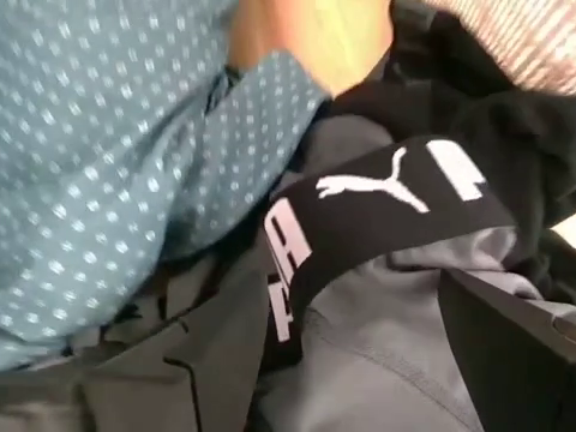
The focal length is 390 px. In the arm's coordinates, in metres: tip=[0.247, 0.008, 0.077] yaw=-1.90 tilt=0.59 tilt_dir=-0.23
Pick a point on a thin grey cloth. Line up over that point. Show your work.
Thin grey cloth: pixel (388, 324)
Going straight down, the gripper lands at: (362, 281)
Offset right in the image ≈ 0.007 m
Offset up in the image ≈ -0.012 m
Image right, in the arm's axes = (cos(yaw), sin(yaw)) = (cos(-1.90), sin(-1.90)) = (-0.323, -0.946)
Image up, in the arm's axes = (-sin(yaw), cos(yaw)) = (0.946, -0.323)
Move = offset right * image right + offset up * image up = 0.007 * (-0.323, -0.946) + (-0.012) * (0.946, -0.323) = (-0.014, -0.003) m
New position = tip + move = (0.247, 0.008) + (-0.014, -0.003) = (0.233, 0.005) m
Distance to move = sqrt((-0.014)^2 + (-0.003)^2) = 0.014 m
Already lined up (within 0.02 m)? 0.014 < 0.02, so yes
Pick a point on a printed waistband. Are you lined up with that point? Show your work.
Printed waistband: pixel (376, 198)
Going straight down, the gripper lands at: (362, 281)
Offset right in the image ≈ 0.004 m
Offset up in the image ≈ 0.025 m
Image right, in the arm's axes = (cos(yaw), sin(yaw)) = (cos(-1.90), sin(-1.90)) = (-0.323, -0.946)
Image up, in the arm's axes = (-sin(yaw), cos(yaw)) = (0.946, -0.323)
Move = offset right * image right + offset up * image up = 0.004 * (-0.323, -0.946) + 0.025 * (0.946, -0.323) = (0.022, -0.012) m
New position = tip + move = (0.247, 0.008) + (0.022, -0.012) = (0.269, -0.004) m
Distance to move = sqrt(0.022^2 + (-0.012)^2) = 0.025 m
Lined up (within 0.02 m)? 0.025 >= 0.02, so no
